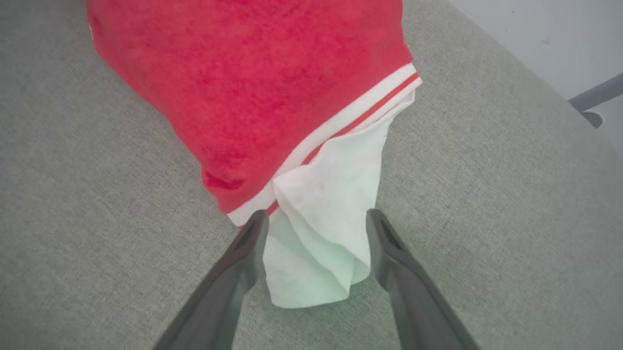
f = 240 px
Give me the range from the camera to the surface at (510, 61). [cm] 23.0 centimetres
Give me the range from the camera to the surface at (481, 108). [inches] 8.0 inches
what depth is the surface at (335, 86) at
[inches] 5.2 inches
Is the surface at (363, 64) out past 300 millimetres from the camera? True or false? false
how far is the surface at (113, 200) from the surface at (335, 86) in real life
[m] 0.147 metres
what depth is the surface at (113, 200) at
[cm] 14.1 centimetres
